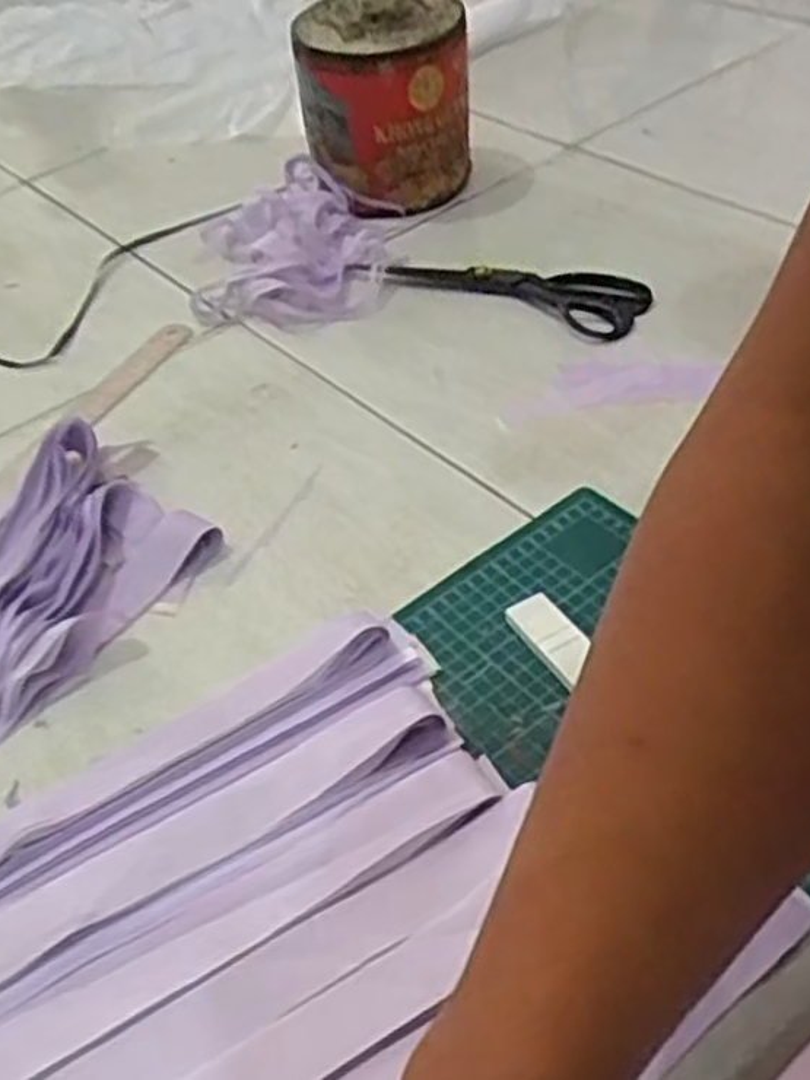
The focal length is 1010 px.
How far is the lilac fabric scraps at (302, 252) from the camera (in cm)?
87.7
